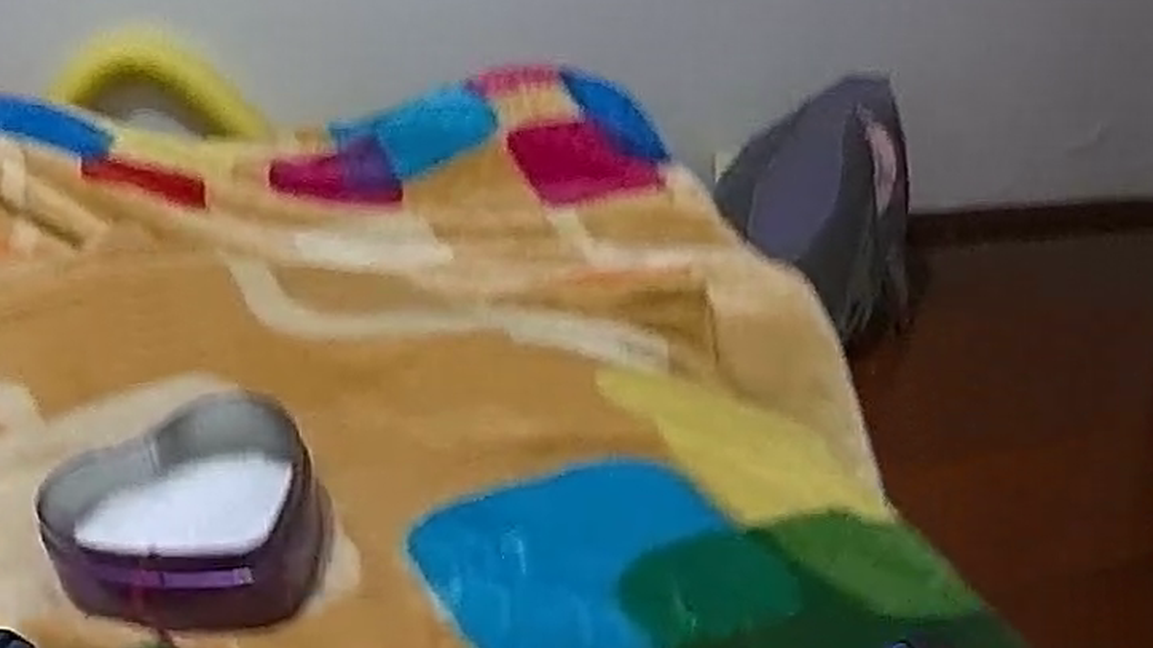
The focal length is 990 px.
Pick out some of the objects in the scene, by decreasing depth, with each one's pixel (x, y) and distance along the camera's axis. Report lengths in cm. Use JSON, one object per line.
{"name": "gray backpack", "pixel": [822, 190], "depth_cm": 138.0}
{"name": "purple heart-shaped box", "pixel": [263, 583], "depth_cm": 30.1}

